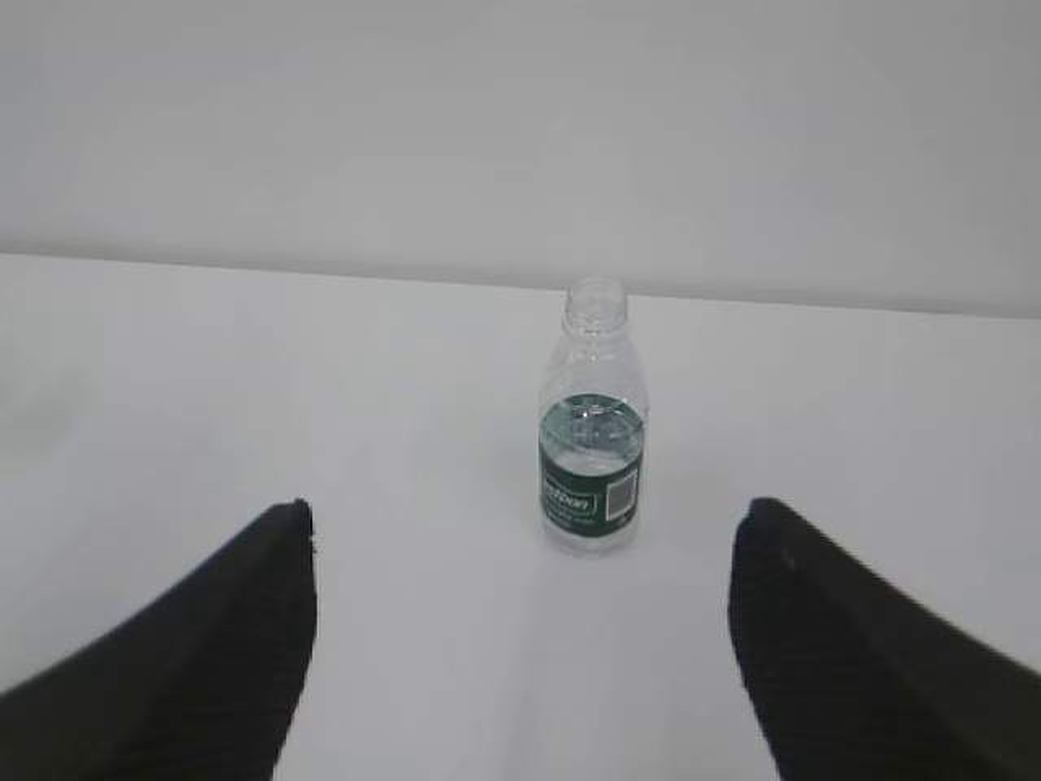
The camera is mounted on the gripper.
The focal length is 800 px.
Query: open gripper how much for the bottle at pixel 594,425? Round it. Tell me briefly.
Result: Around 2 in, I'd say.
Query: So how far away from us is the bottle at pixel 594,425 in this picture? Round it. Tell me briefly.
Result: Somewhere near 16 in.
